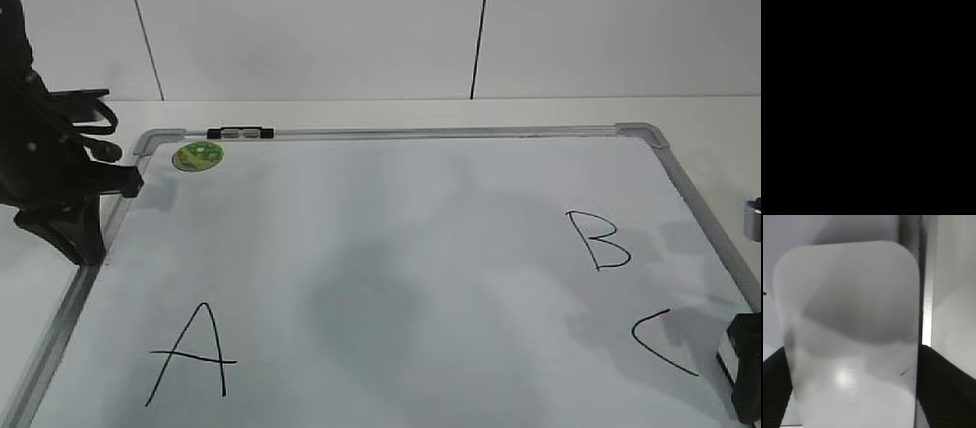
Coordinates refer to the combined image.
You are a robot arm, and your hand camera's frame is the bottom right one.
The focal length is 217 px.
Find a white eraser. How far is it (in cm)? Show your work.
Pixel: (849, 303)
Endpoints: (783, 334), (917, 334)
Apparent span = 917 - 783 = 134 px
Real span ≈ 5.9 cm
Depth = focal length · real span / apparent span = 217 · 5.9 / 134 = 9.6 cm
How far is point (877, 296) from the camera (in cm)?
9.1
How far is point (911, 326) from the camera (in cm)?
9.4
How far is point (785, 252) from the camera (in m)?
0.11
